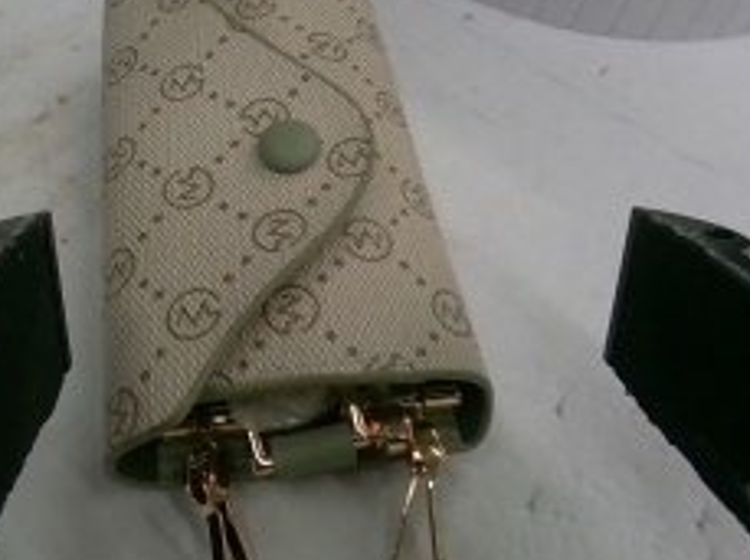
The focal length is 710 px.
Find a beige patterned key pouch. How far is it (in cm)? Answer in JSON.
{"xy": [299, 365], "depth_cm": 10.2}
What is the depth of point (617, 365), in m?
0.11
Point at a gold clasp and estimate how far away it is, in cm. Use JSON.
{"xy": [424, 440], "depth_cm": 11.3}
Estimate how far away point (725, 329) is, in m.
0.09
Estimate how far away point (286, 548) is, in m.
0.11
